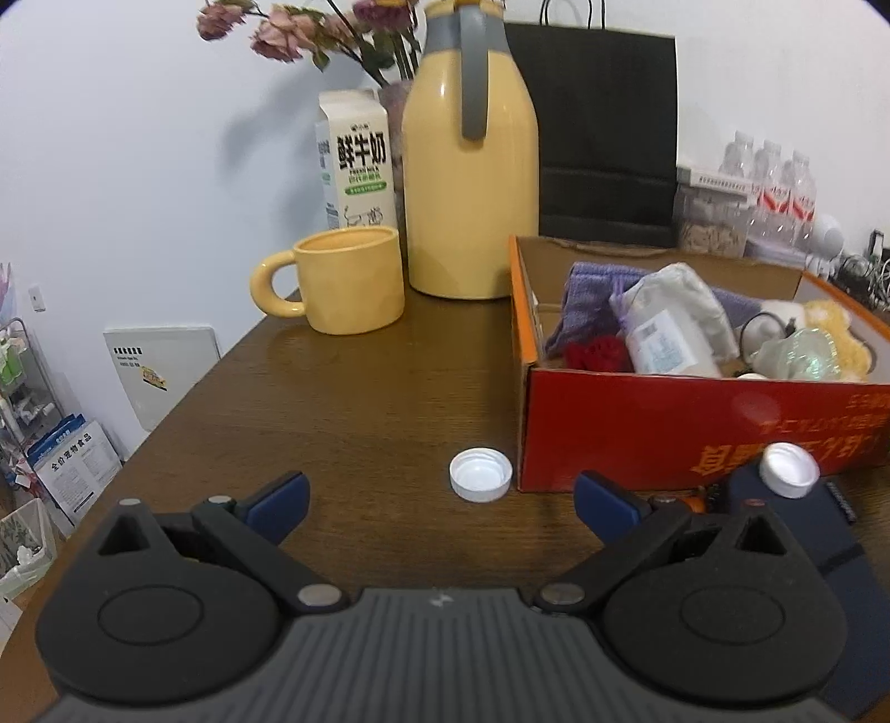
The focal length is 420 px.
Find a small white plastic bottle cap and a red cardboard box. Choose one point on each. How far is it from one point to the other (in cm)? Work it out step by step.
Small white plastic bottle cap: at (481, 475), depth: about 19.1 cm
Red cardboard box: at (668, 428), depth: about 15.7 cm
Offset across the image: about 8.2 cm
Depth offset = 19.1 - 15.7 = 3.4 cm
Straight-line distance = sqrt(offset across the image^2 + depth offset^2) = sqrt(8.2^2 + 3.4^2) = 8.9 cm
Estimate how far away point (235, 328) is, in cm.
76.6
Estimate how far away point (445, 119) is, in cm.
31.2
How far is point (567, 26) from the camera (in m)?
0.36
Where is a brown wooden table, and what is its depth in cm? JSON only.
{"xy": [355, 401], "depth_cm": 26.4}
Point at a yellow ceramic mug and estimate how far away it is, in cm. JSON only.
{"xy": [347, 280], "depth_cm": 32.3}
